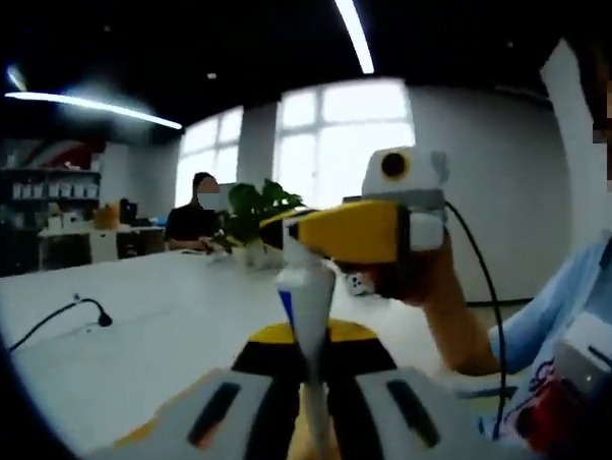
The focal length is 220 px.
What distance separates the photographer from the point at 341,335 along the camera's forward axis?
87mm

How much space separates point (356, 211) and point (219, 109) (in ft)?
13.150

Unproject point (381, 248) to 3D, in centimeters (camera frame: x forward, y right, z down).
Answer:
(8.4, 3.1, 0.8)

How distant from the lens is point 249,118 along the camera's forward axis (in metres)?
2.852

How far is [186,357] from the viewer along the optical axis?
254 mm

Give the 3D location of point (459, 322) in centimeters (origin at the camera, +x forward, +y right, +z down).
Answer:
(16.7, 16.1, 10.0)

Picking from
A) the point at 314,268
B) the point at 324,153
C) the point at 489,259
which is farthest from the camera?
the point at 324,153

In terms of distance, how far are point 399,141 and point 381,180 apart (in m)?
2.402

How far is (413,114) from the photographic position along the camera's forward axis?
1.971m

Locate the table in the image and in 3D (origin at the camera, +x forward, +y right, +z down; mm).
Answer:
[156,331], at (300, -292, 196)

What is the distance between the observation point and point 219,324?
0.382m

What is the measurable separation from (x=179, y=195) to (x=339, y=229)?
4327mm

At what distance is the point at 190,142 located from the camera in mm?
3411

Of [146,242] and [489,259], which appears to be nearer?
[489,259]

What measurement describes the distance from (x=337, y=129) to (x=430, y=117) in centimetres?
117.2

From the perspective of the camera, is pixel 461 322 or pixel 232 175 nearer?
pixel 461 322

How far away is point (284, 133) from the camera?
2682 millimetres

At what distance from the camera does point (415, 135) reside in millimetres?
1995
